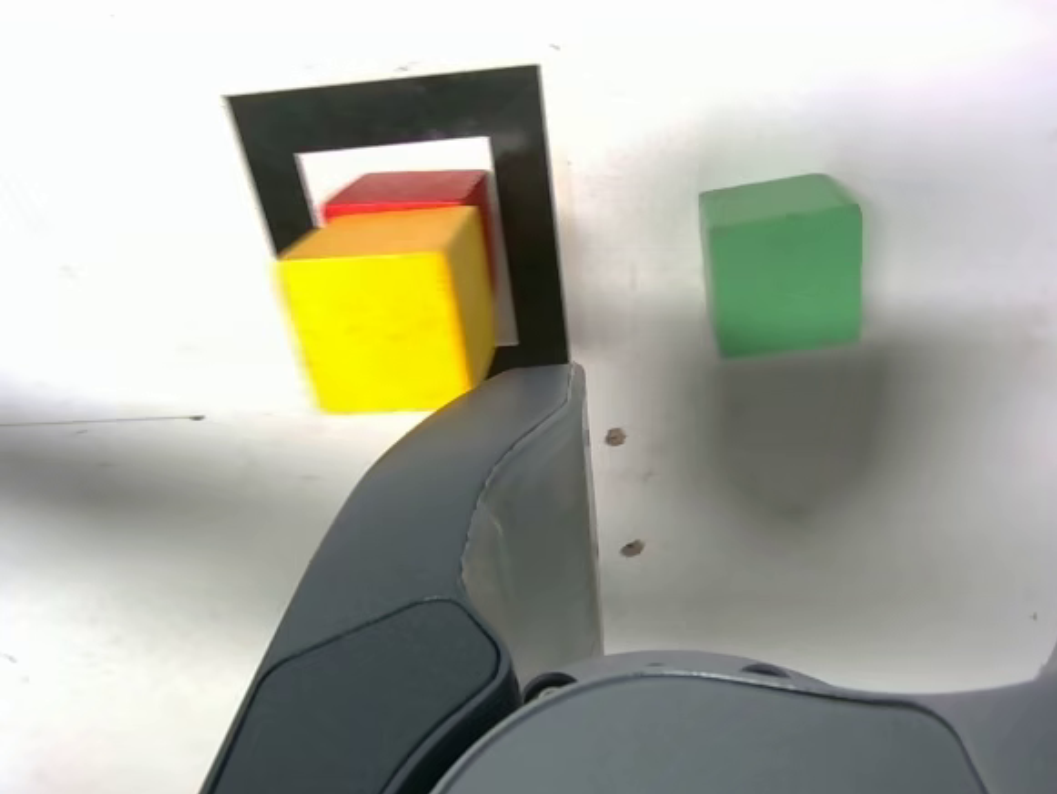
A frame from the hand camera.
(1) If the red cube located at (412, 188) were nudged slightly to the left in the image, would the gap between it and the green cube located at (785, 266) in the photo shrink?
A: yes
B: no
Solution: B: no
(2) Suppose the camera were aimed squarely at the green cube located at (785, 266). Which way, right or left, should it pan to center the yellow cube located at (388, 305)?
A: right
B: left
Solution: B: left
